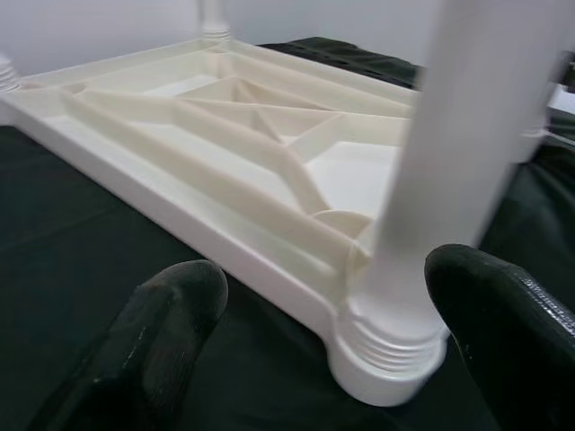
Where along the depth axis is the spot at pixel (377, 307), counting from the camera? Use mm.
156
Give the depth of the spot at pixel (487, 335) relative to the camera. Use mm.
75
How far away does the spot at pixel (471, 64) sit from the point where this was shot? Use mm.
102
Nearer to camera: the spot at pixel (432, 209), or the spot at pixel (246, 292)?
spot at pixel (432, 209)
